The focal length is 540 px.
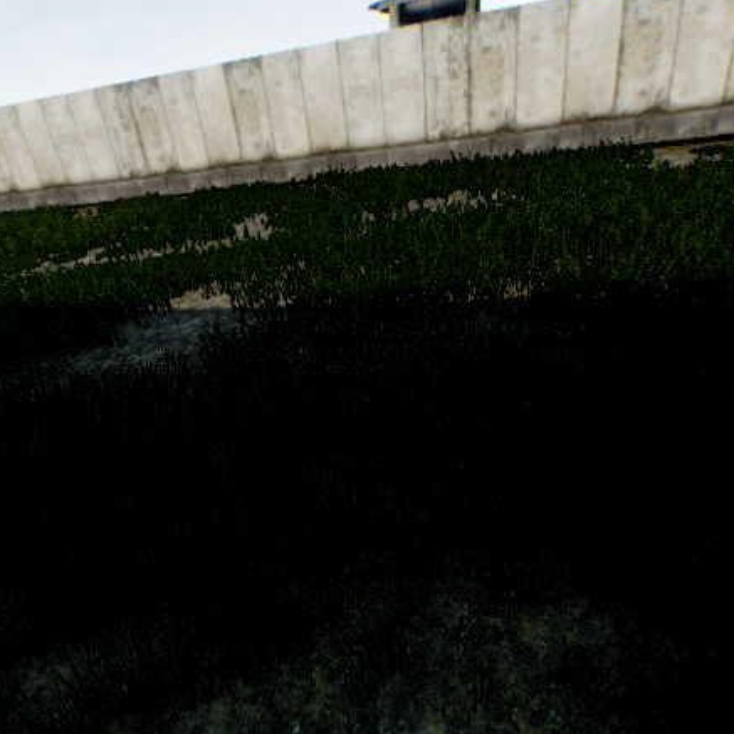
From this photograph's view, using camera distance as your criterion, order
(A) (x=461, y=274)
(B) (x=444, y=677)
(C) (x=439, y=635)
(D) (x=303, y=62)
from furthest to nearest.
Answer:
(D) (x=303, y=62) → (A) (x=461, y=274) → (C) (x=439, y=635) → (B) (x=444, y=677)

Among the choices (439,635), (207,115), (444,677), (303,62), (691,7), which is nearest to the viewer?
(444,677)

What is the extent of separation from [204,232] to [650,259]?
8.79m

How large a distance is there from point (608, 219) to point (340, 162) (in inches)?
420

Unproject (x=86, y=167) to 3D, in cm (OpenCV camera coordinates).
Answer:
(-1039, -738, 1918)

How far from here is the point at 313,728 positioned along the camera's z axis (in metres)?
2.53

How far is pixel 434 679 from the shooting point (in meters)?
2.72

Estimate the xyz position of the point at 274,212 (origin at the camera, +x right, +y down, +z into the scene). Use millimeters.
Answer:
(-2444, -3996, 13900)

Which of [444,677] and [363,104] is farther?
[363,104]

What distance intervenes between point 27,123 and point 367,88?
12647 millimetres

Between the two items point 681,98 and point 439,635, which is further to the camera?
point 681,98

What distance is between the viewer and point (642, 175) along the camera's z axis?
11.9 m

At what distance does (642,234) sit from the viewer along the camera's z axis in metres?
7.28

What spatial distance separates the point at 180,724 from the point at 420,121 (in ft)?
54.6

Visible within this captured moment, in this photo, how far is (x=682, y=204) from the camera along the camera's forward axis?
346 inches

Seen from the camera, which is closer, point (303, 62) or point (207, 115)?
point (303, 62)

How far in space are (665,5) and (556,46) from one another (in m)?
2.43

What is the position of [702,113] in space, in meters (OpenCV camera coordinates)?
(8.51, -6.48, 14.97)

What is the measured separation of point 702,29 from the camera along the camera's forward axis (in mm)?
14218

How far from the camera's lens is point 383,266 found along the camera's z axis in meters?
8.55

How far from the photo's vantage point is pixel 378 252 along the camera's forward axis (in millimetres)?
8515

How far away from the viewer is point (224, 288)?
8.52 meters

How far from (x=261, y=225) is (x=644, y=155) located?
9.21m
